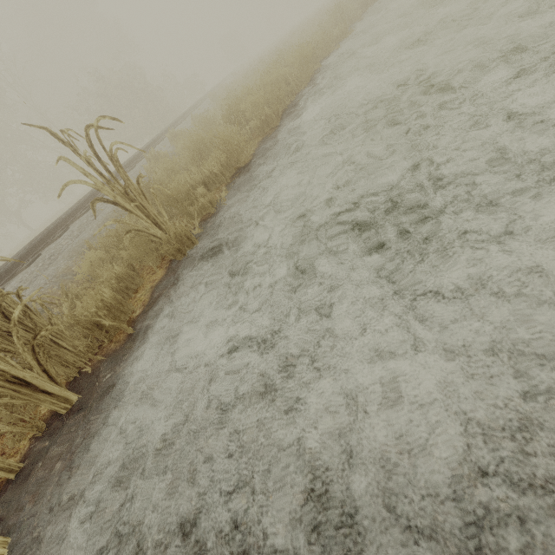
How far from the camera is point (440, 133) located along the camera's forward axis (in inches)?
99.9

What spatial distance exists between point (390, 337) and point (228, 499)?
3.70 feet

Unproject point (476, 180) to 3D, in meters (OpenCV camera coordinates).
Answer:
(1.37, -0.66, 1.91)

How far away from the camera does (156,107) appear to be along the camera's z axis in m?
23.0

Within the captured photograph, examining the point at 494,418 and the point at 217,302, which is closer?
the point at 494,418

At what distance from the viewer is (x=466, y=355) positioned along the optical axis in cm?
124

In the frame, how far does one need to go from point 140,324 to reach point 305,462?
7.21 ft

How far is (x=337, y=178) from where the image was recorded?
9.68 ft

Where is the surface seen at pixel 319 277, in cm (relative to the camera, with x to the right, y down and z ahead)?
(31, 0, 204)

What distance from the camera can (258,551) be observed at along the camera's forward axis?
1.13 metres

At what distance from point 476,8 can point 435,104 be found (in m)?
3.17

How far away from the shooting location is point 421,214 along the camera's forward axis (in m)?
1.97

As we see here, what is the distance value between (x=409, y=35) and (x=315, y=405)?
6.99 m

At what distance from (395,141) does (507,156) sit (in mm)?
1139

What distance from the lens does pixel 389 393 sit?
4.23 ft

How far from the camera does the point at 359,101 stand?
13.8 feet

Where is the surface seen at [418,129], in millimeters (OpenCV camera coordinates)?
(1406, -1476, 2770)

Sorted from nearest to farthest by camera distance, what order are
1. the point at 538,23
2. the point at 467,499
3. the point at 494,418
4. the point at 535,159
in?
the point at 467,499
the point at 494,418
the point at 535,159
the point at 538,23

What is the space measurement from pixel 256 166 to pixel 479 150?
3.16 metres

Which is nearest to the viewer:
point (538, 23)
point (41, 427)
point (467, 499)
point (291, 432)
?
point (467, 499)

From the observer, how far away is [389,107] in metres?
3.53

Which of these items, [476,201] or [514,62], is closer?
[476,201]
